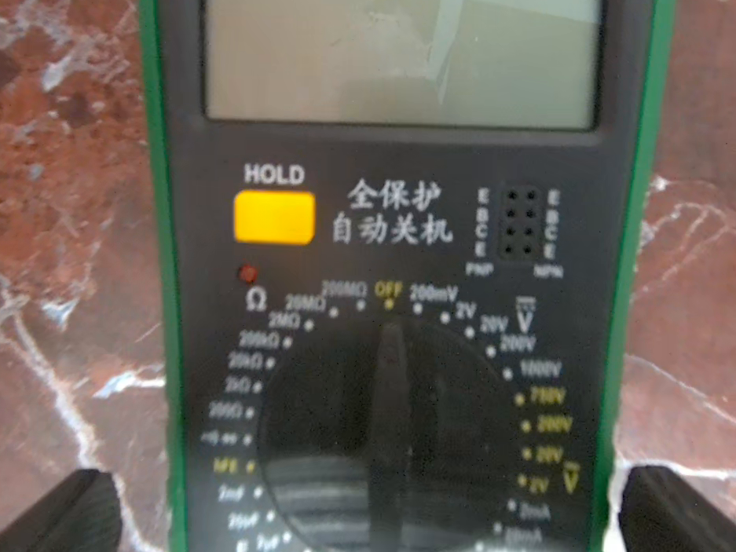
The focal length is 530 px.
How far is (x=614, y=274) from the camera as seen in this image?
0.282 ft

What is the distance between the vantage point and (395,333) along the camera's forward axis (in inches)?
3.45

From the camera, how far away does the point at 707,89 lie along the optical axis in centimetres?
10.2

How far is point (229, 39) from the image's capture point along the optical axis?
80 mm

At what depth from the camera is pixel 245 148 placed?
0.082m

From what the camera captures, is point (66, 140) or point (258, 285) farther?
point (66, 140)

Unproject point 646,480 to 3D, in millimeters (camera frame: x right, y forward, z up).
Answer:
(47, 94, -31)

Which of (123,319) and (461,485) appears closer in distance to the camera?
(461,485)

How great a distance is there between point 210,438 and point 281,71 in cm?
6.0

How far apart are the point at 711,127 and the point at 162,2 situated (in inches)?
4.16

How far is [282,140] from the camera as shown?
0.268 feet

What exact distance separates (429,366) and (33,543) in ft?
0.203

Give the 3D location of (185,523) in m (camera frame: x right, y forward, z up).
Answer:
(-0.033, 0.102, -0.040)

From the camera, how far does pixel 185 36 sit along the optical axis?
0.260ft

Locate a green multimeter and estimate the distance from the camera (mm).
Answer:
[401,217], 84 mm

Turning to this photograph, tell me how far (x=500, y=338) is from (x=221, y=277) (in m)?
0.047

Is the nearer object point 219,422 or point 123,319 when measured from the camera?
point 219,422

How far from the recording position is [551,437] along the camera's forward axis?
93 mm
